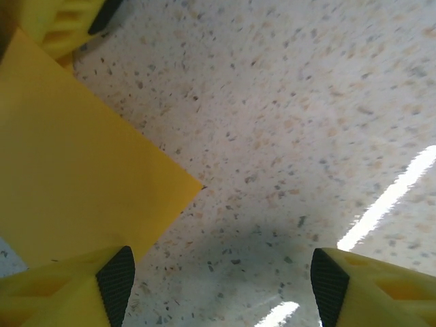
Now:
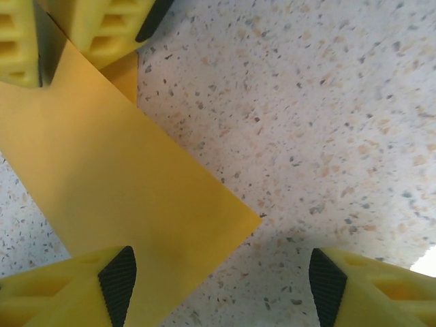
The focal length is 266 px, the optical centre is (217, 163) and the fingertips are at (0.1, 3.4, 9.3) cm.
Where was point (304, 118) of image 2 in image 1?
[238, 96]
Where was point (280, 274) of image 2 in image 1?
[221, 239]
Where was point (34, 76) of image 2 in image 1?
out of view
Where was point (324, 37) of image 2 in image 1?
[254, 21]
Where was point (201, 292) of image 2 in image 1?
[149, 264]
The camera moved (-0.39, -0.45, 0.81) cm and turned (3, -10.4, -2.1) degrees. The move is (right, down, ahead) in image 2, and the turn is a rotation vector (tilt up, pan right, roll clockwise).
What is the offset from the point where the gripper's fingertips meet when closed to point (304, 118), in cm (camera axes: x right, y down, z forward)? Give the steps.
Same point in image 1: (238, 96)
Lens distortion: small
Corrected for the turn = (238, 96) rotated by (-3, 10.4, 2.1) degrees = (290, 110)
Shift in x = 290 - 304 = -14 px
Pixels from centre = 290 - 217 = 73 px
Depth = (focal length × move right - pixels from centre × move ahead) / shift = (266 × (-0.39) - 73 × 0.81) / (-14) = (-103.74 - 59.13) / (-14) = -162.87 / (-14) = 11.6 cm
Right of the camera = (x - centre x) × depth / focal length = (304 - 217) × 11.6 / 266 = 3.8 cm
Down from the camera = (y - centre y) × depth / focal length = (118 - 163) × 11.6 / 266 = -2.0 cm
Offset = (right, down, depth) - fingertips = (3.8, -2.0, 11.6) - (0.1, 3.4, 9.3) = (3.7, -5.4, 2.3) cm
Between the fingers? no
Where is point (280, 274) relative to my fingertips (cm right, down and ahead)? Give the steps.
Same point in image 1: (221, 239)
Lens distortion: small
Corrected for the turn = (221, 239) rotated by (-3, 10.4, 2.1) degrees = (267, 257)
Shift in y = 257 - 274 = -17 px
Pixels from centre = 257 - 163 = 94 px
Depth = (focal length × move down - pixels from centre × move ahead) / shift = (266 × (-0.45) - 94 × 0.81) / (-17) = (-119.7 - 76.14) / (-17) = -195.84 / (-17) = 11.5 cm
Right of the camera = (x - centre x) × depth / focal length = (280 - 217) × 11.5 / 266 = 2.7 cm
Down from the camera = (y - centre y) × depth / focal length = (274 - 163) × 11.5 / 266 = 4.8 cm
Offset = (right, down, depth) - fingertips = (2.7, 4.8, 11.5) - (0.1, 3.4, 9.3) = (2.6, 1.4, 2.2) cm
Between the fingers? no
